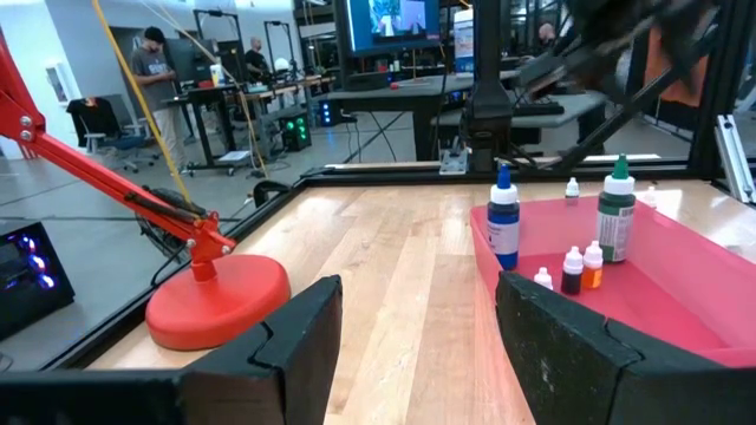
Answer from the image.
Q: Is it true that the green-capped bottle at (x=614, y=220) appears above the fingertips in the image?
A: Yes.
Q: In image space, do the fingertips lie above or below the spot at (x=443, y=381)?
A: In the shot, the fingertips are above the spot at (x=443, y=381).
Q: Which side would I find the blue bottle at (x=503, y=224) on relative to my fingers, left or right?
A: From the hand's current position, the blue bottle at (x=503, y=224) is to the right.
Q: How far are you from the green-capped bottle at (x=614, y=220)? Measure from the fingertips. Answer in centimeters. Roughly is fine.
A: Measured from the fingertips, the green-capped bottle at (x=614, y=220) is 37 centimeters away.
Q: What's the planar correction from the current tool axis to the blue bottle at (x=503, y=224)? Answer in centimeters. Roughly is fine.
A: The alignment correction needed for the blue bottle at (x=503, y=224) in the tool frame is 12 centimeters right and 9 centimeters down.
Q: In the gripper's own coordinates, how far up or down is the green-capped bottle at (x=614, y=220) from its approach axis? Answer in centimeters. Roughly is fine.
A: For the arm to point straight at the green-capped bottle at (x=614, y=220), its up/down shift in the gripper frame is 8 centimeters down.
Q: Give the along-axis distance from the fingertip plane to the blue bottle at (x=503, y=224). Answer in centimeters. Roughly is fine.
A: Along the gripper's pointing direction, the blue bottle at (x=503, y=224) lies ahead of the fingertips by 29 centimeters.
